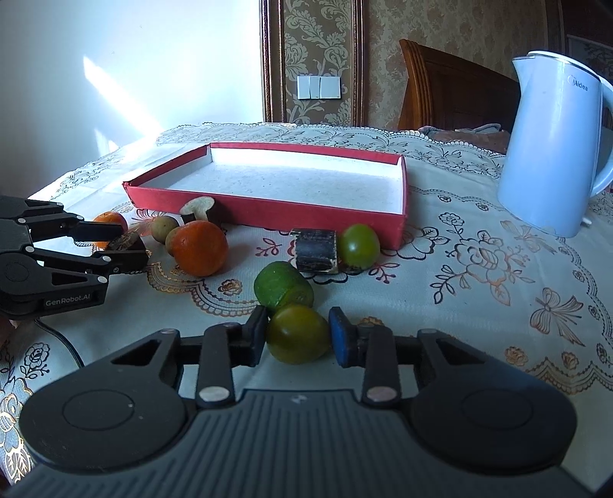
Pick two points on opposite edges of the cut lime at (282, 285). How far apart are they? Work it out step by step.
Real span ≈ 3.1 cm
Edges: (253, 289), (308, 282)
Apparent span = sqrt((308 - 253)^2 + (289 - 282)^2) = 55 px
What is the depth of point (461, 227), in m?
0.270
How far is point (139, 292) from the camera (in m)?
0.200
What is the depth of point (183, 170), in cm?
40.3
